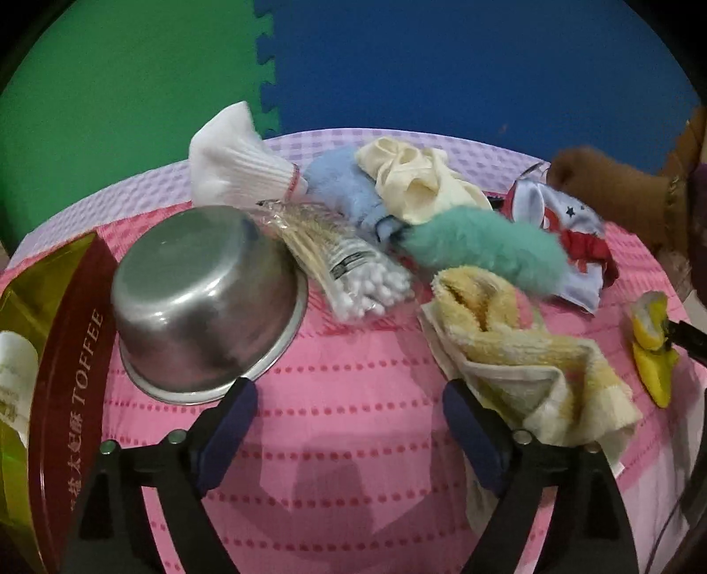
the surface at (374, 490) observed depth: 3.7 in
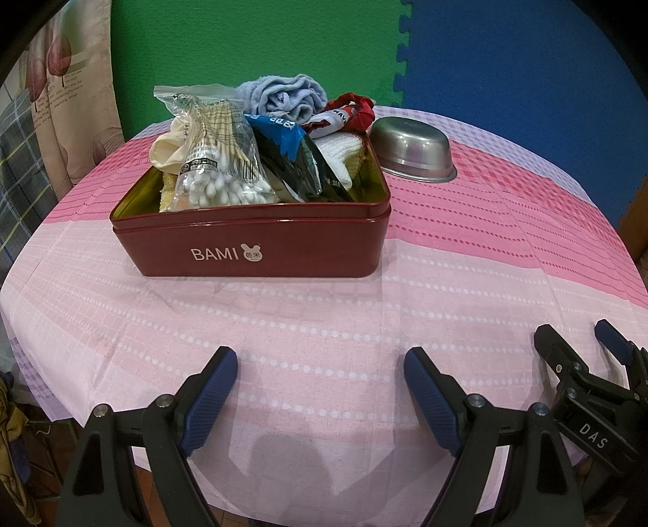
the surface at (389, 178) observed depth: 8.9 in
